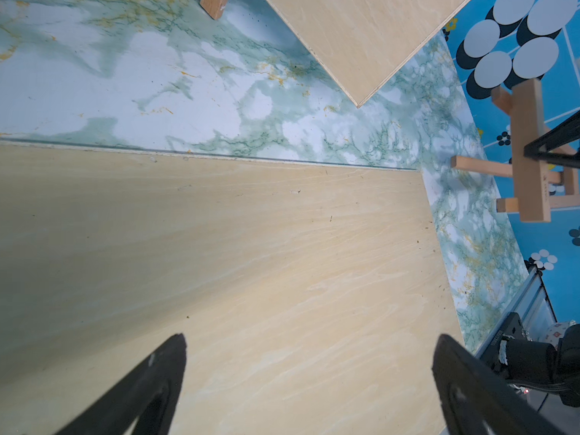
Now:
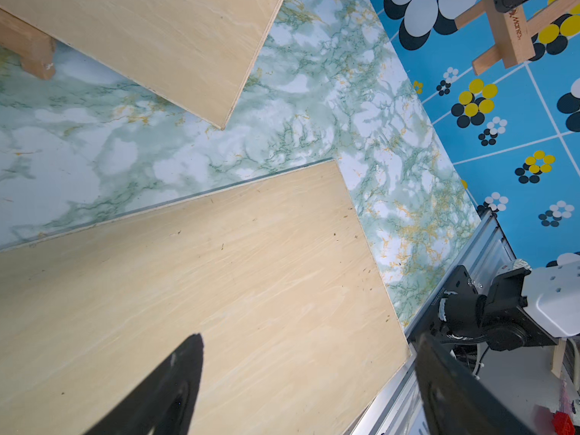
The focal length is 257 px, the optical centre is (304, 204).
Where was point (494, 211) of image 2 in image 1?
[539, 269]
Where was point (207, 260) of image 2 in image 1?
[318, 227]
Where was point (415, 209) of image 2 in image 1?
[478, 243]
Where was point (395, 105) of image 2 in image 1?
[464, 142]
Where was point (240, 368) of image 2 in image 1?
[335, 349]
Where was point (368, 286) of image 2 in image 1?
[442, 304]
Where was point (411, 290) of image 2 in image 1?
[474, 323]
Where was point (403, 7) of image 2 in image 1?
[476, 59]
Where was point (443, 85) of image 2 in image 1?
[505, 136]
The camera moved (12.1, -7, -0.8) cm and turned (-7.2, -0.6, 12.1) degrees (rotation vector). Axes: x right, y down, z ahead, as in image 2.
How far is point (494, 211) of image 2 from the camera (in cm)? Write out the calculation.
In image 1: (539, 269)
Lens distortion: small
With the camera's turn undone = (539, 269) rotated by (7.2, 0.6, -12.1) degrees = (546, 186)
Shift in x = 546 − 494 = 52 px
Pixels from centre = 546 − 304 = 242 px
Depth = (focal length × move right − pixels from centre × move ahead) / shift = (257 × 12.1 − 242 × (-0.8)) / 52 = (3109.7 − (-193.6)) / 52 = 3303.3 / 52 = 63.5 cm
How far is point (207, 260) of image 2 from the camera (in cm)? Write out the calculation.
In image 1: (318, 227)
Lens distortion: small
With the camera's turn undone = (318, 227) rotated by (7.2, 0.6, -12.1) degrees = (322, 191)
Shift in x = 322 − 207 = 115 px
Pixels from centre = 322 − 304 = 18 px
Depth = (focal length × move right − pixels from centre × move ahead) / shift = (257 × 12.1 − 18 × (-0.8)) / 115 = (3109.7 − (-14.4)) / 115 = 3124.1 / 115 = 27.2 cm
